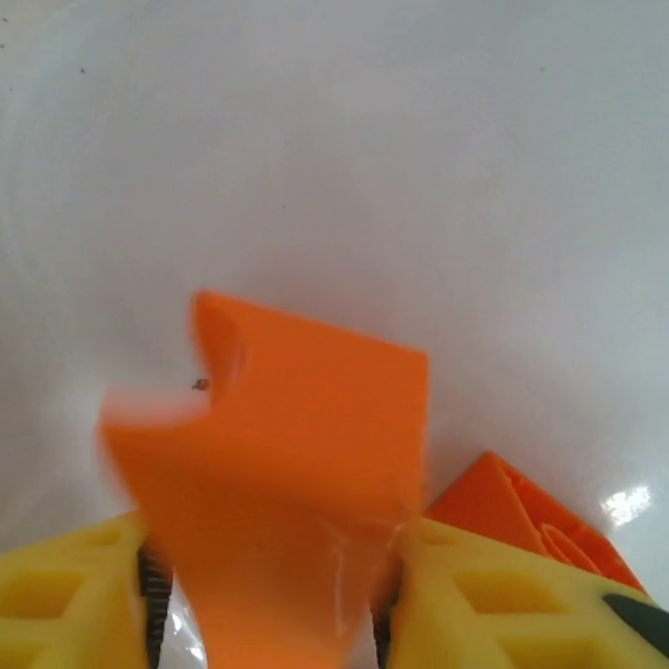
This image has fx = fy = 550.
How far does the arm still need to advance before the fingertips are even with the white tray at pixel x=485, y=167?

2.5 cm

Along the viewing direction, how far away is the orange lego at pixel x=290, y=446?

6.7 cm

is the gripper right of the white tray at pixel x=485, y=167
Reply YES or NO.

NO

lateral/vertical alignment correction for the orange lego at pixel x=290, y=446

right 0.2 cm, then up 3.1 cm

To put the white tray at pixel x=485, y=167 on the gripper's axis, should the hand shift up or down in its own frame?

up

